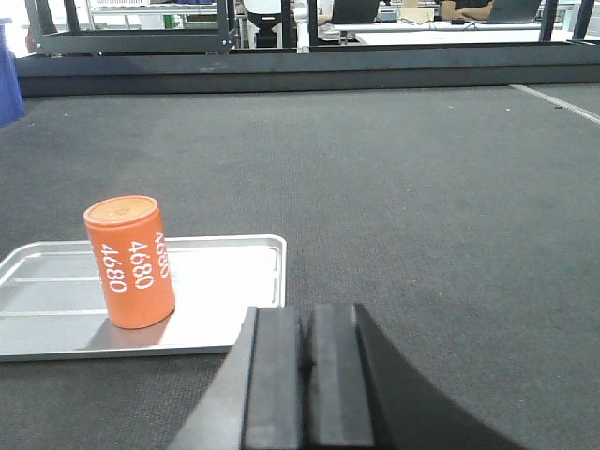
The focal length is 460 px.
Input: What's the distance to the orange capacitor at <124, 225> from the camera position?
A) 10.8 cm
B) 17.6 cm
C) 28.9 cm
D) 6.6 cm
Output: C)
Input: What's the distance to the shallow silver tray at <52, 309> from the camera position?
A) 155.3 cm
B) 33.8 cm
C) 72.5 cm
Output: B)
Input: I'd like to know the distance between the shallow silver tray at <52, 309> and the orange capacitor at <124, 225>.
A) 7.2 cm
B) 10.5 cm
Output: B)
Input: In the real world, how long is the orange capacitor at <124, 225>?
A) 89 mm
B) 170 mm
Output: A)
